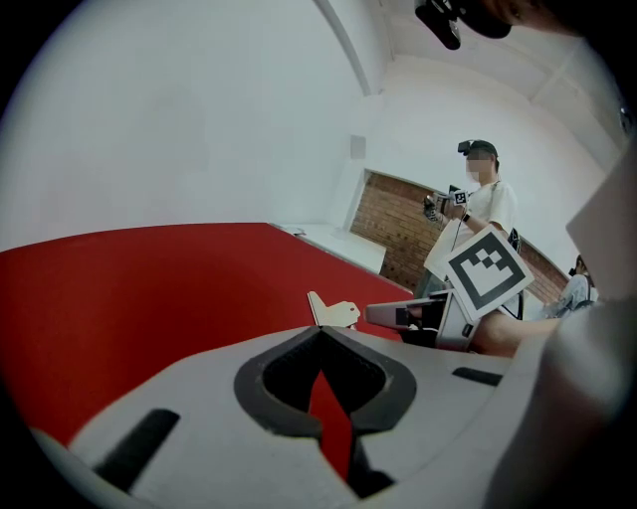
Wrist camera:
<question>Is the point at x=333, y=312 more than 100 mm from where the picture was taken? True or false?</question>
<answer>True</answer>
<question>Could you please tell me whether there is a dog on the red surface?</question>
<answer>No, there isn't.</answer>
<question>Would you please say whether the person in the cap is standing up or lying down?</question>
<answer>Standing up</answer>
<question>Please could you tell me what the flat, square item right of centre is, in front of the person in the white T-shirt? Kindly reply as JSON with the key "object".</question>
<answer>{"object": "black-and-white fiducial marker"}</answer>
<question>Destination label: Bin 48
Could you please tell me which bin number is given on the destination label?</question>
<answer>The destination label gives bin number 48.</answer>
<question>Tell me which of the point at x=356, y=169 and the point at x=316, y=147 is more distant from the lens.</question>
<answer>The point at x=356, y=169</answer>
